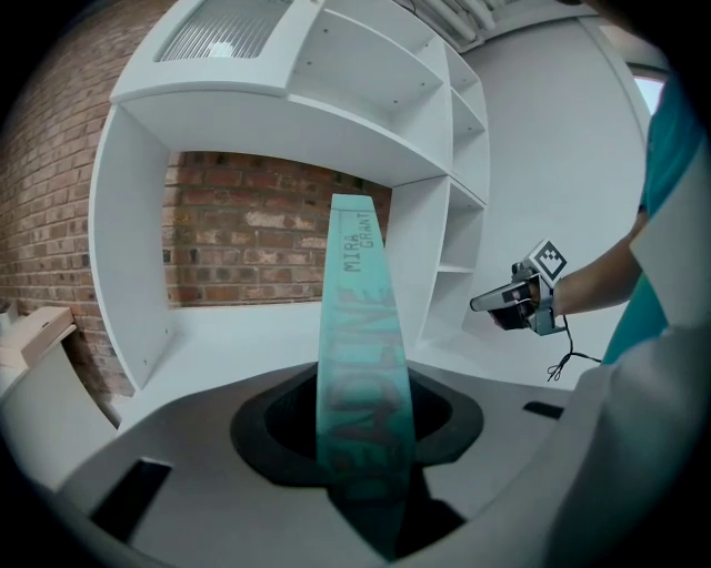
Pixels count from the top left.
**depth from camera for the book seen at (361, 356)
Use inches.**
~2.8 inches.

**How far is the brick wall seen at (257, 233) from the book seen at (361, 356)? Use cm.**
~53.0 centimeters.

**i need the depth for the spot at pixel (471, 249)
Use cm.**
~56.0 centimeters.

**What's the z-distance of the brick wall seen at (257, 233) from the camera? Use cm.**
~46.6 centimeters.

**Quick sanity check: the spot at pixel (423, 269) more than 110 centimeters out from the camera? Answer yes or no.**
No.

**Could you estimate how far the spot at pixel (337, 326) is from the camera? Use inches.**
~3.2 inches.

